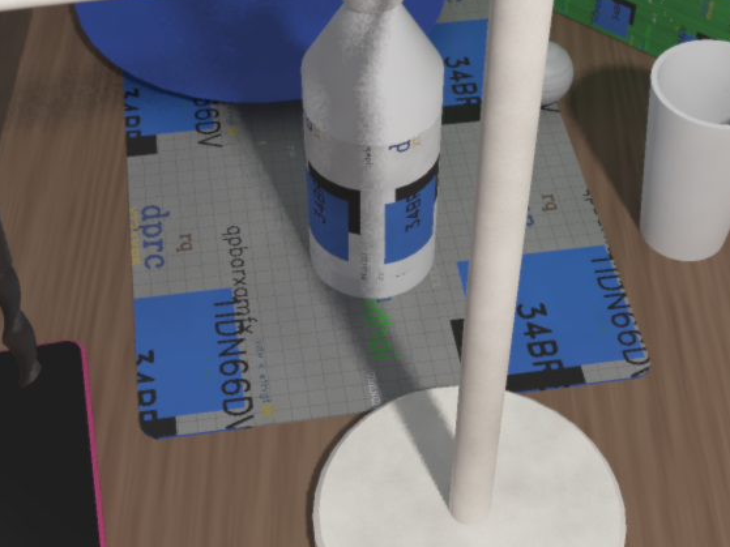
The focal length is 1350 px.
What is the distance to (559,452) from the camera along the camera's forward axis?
0.65 metres

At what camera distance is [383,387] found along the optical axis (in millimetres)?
696

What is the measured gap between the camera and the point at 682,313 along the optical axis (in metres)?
0.73

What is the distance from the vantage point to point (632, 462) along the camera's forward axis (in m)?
0.67

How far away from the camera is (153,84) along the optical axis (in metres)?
0.82

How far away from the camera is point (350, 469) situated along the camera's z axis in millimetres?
647

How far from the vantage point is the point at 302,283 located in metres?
0.74

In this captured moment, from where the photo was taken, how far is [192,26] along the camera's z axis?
2.903 ft

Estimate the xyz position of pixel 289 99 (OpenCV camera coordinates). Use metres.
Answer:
(-0.046, -0.105, 0.815)

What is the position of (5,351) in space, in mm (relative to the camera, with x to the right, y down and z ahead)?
(-186, 40, 704)

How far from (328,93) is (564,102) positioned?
9.86 inches

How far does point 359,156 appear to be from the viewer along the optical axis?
0.66 metres

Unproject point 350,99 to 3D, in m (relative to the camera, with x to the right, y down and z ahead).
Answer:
(-0.007, -0.082, 0.635)

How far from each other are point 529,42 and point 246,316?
13.70 inches

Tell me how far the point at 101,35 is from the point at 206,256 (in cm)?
19.0
